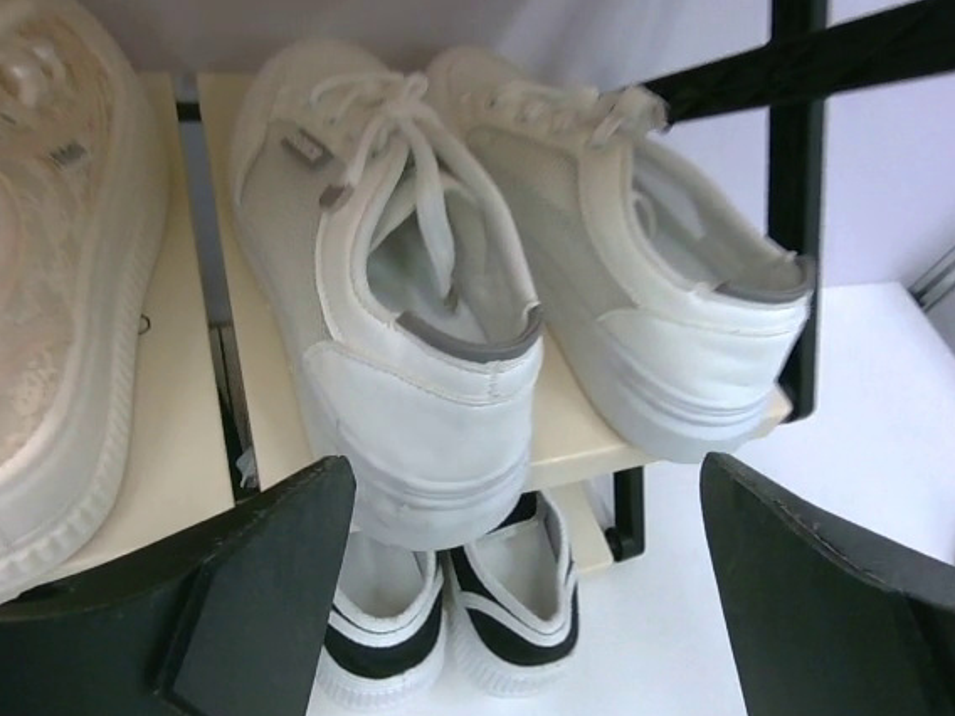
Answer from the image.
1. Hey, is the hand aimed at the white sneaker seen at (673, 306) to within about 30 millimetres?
Nope.
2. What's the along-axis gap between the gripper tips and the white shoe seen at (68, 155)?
103 millimetres.
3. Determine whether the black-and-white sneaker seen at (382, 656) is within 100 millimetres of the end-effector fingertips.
Nope.
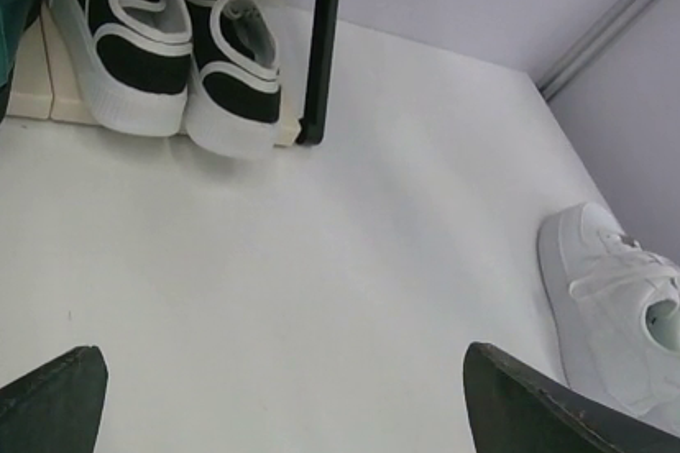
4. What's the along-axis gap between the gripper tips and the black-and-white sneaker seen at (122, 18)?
352 millimetres.
